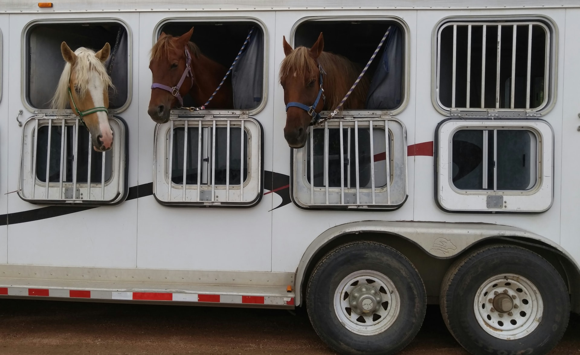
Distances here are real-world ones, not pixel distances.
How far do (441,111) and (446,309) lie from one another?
5.06ft

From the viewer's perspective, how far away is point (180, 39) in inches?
133

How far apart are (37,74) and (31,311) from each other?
96.5 inches

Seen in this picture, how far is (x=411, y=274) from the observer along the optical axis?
326cm

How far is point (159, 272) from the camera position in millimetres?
3547

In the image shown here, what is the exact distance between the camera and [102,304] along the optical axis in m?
4.61

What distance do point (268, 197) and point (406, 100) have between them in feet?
4.42

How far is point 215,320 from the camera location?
421cm

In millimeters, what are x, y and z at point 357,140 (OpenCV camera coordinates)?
(536, -289, 3363)

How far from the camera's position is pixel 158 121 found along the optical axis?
3.29 meters

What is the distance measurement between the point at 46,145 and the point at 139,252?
1.20m

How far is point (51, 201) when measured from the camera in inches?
140

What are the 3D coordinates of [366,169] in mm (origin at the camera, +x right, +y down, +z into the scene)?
(613, -65, 3410)

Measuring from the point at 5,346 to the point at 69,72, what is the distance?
7.77 feet

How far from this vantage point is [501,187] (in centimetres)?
331

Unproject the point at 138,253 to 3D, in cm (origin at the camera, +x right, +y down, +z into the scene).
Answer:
(-127, 63, 356)

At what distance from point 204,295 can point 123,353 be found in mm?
834

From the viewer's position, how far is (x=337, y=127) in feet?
11.2
